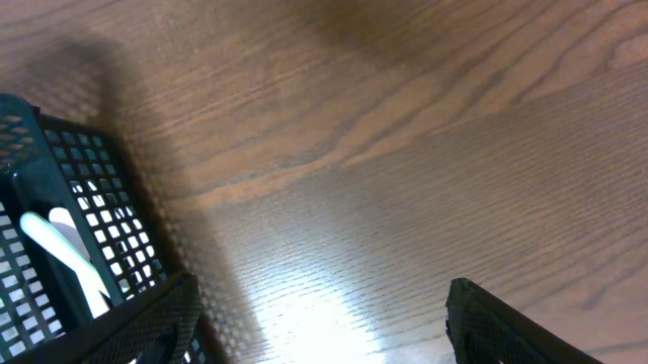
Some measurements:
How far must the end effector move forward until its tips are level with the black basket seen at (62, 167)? Looking down the gripper's axis, the fingertips are behind the black basket seen at (62, 167) by 116 mm.
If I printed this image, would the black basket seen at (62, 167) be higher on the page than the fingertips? Yes.
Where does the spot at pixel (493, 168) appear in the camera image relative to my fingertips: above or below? In the camera image, the spot at pixel (493, 168) is above the fingertips.
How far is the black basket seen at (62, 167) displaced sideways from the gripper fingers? In the left-right direction, the black basket seen at (62, 167) is displaced from the claw by 163 mm to the left.
